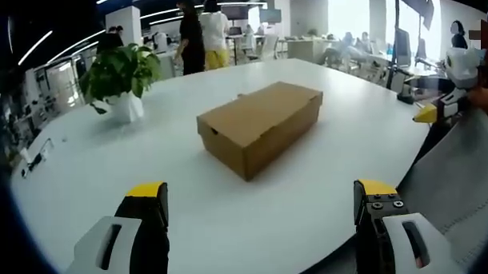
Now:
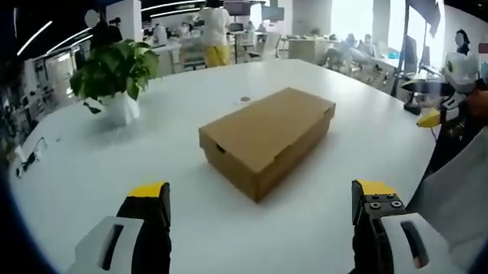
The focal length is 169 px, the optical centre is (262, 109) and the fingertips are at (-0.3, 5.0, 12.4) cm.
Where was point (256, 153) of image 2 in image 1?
[244, 132]
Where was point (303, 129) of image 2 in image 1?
[289, 113]
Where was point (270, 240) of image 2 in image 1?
[259, 215]
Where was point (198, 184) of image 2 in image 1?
[195, 170]
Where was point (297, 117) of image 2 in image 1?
[283, 103]
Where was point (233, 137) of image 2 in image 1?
[226, 121]
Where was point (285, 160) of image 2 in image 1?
[272, 141]
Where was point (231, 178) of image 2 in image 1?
[225, 161]
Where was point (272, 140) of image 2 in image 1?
[259, 122]
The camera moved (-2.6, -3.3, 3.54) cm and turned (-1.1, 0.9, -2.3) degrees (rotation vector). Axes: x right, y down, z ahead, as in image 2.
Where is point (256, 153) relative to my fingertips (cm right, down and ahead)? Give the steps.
Same point in image 1: (244, 132)
Lens distortion: small
Without the rotation = (244, 132) rotated by (1.1, -0.9, 2.3) degrees = (241, 128)
Parallax in y = 128 - 153 = -25 px
Pixels from centre = 128 - 109 = 19 px
Depth = (focal length * move down - pixels from centre * move ahead) / parallax = (169 * (-3.3) - 19 * 3.54) / (-25) = (-557.7 - 67.26) / (-25) = -624.96 / (-25) = 25.0 cm
Right of the camera ≈ -0.9 cm
Down from the camera ≈ 6.7 cm
Offset = (right, down, depth) - fingertips = (-0.9, 6.7, 25.0) - (-0.3, 5.0, 12.4) = (-0.6, 1.7, 12.6) cm
Is that point where the fingertips would close? no
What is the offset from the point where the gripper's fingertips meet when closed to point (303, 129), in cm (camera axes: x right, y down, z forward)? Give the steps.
Same point in image 1: (289, 113)
Lens distortion: small
Without the rotation = (289, 113) rotated by (1.1, -0.9, 2.3) degrees = (286, 111)
Parallax in y = 111 - 129 = -18 px
Pixels from centre = 111 - 109 = 2 px
Depth = (focal length * move down - pixels from centre * move ahead) / parallax = (169 * (-3.3) - 2 * 3.54) / (-18) = (-557.7 - 7.08) / (-18) = -564.78 / (-18) = 31.4 cm
Right of the camera ≈ 7.9 cm
Down from the camera ≈ 4.0 cm
Offset = (right, down, depth) - fingertips = (7.9, 4.0, 31.4) - (-0.3, 5.0, 12.4) = (8.2, -1.0, 19.0) cm
Is that point where the fingertips would close? no
